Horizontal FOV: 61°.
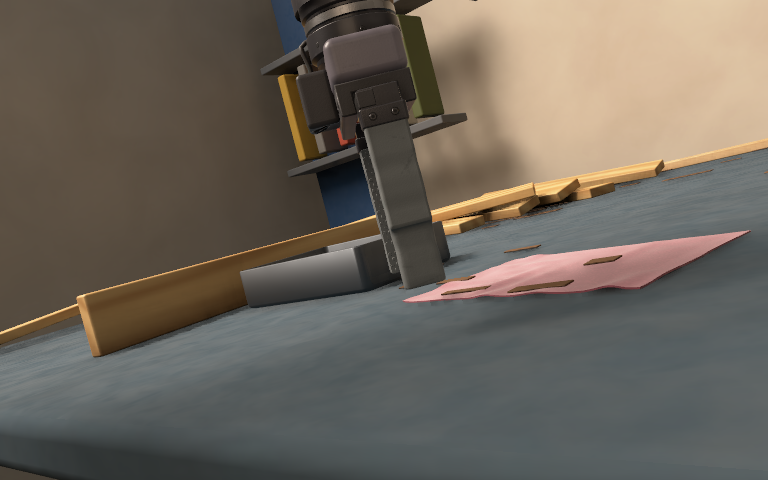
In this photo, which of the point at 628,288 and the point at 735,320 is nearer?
the point at 735,320

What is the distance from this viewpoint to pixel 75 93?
7.646 ft

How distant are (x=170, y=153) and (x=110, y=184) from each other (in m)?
0.29

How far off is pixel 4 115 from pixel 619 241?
2186mm

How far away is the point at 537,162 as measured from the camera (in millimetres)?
2424

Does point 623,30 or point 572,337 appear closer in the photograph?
point 572,337

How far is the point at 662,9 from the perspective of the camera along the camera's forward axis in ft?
6.70

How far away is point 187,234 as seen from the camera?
256.9cm

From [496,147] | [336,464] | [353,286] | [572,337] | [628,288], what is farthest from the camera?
[496,147]

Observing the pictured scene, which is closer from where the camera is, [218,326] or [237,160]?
[218,326]

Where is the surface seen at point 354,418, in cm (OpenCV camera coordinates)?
(-1.2, 7.3, 26.4)

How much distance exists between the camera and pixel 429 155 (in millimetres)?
2737

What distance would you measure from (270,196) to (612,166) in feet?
4.78

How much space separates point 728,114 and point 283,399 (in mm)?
2045

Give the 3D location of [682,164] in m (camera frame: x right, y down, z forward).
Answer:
(0.719, -0.182, 1.562)

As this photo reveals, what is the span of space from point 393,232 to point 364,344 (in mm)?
81

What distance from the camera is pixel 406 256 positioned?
0.38 m

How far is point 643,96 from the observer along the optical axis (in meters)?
2.13

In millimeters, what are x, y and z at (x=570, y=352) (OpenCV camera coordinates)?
(80, 48, 278)

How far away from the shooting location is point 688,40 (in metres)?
2.01

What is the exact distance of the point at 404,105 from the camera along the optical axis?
0.37 m

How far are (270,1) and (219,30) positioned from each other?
37.5 centimetres

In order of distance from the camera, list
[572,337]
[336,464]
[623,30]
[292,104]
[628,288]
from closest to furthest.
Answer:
[336,464], [572,337], [628,288], [623,30], [292,104]
